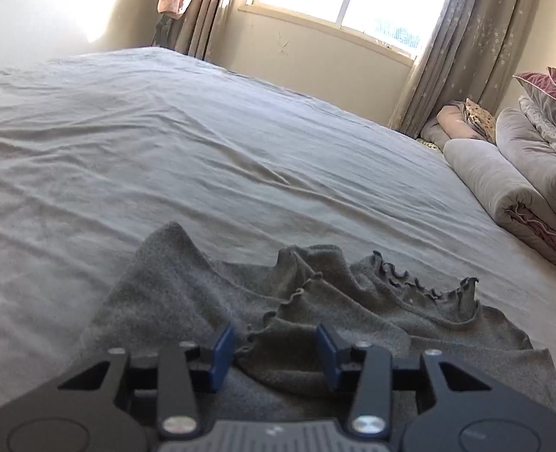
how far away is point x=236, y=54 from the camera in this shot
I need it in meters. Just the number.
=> 2.24
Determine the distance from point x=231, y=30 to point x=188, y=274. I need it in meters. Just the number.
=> 2.54
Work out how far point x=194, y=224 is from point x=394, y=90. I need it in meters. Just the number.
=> 2.37
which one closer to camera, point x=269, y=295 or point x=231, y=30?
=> point x=269, y=295
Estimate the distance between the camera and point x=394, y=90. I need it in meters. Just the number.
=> 2.17
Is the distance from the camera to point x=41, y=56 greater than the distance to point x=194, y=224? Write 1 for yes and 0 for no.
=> 1
